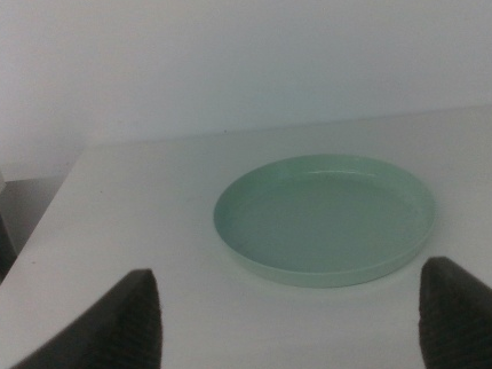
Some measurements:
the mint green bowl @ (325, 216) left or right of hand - right
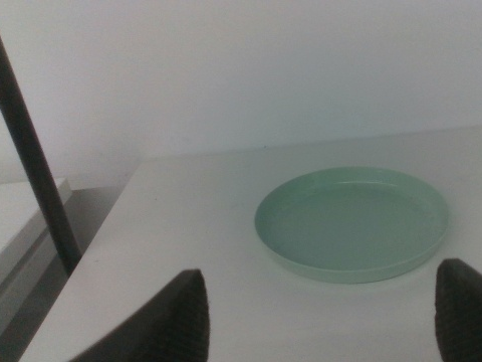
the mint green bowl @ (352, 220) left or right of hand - right
